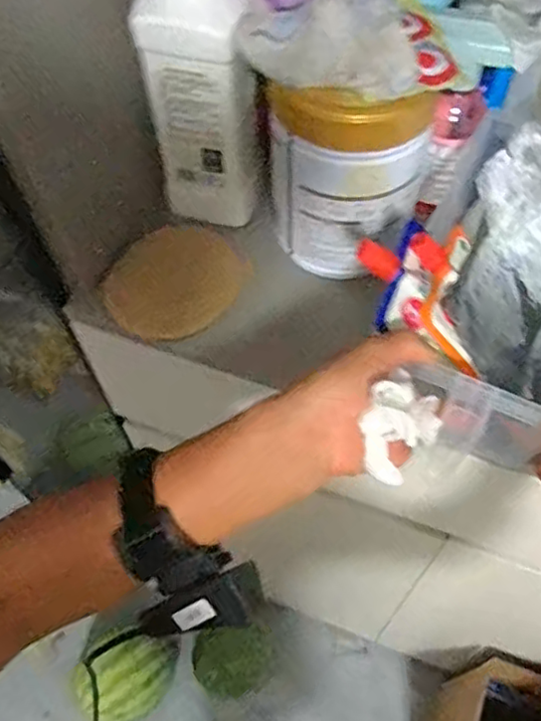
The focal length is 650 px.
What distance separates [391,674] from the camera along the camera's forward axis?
124.0 centimetres

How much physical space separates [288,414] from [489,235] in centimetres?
25.0

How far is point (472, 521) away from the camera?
63.4 cm

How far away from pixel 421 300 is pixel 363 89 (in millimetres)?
149

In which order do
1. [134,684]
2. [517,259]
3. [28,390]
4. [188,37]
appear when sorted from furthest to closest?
[134,684]
[28,390]
[517,259]
[188,37]

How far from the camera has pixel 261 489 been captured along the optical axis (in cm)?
37.0

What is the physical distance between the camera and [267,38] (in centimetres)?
46.9

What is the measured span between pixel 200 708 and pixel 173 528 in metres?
1.02

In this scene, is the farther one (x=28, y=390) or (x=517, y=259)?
(x=28, y=390)

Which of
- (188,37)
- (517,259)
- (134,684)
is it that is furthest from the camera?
(134,684)

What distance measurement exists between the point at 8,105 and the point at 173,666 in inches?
40.80

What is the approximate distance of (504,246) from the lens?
520 mm

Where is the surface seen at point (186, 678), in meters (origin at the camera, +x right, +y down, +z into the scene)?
(-0.152, 0.586, 1.218)

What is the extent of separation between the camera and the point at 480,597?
3.903 ft

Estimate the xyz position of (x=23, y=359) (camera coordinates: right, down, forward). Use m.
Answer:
(-0.246, -0.002, 0.664)

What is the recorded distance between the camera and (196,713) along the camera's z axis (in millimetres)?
1215

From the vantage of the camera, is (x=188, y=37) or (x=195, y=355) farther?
(x=195, y=355)

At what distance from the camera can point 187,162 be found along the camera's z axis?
570 mm

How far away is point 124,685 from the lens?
1.18 m

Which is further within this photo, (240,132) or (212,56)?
(240,132)

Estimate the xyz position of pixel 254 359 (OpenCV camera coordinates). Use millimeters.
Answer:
(-14, -1, 582)

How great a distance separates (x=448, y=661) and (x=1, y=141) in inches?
43.15

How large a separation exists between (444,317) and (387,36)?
197 millimetres
